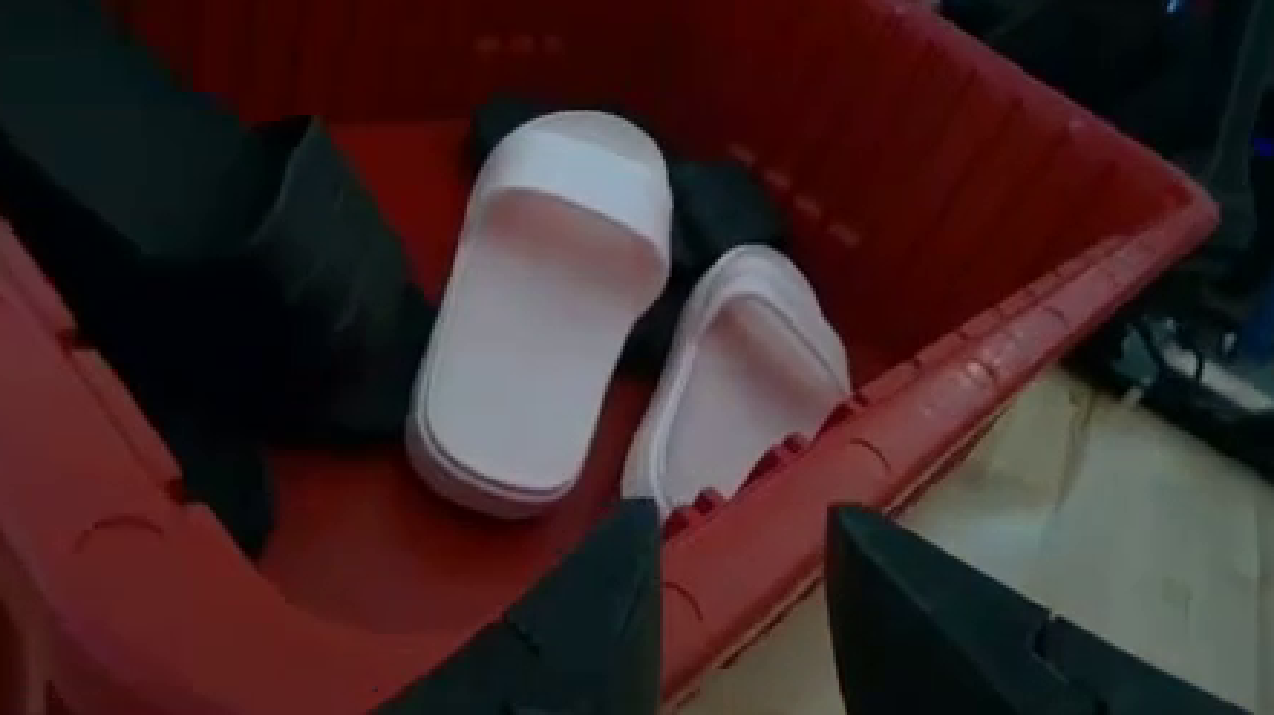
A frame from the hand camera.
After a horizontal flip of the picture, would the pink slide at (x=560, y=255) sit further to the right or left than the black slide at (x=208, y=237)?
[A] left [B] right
A
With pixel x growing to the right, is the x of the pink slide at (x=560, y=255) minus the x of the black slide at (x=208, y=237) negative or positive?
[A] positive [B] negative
A
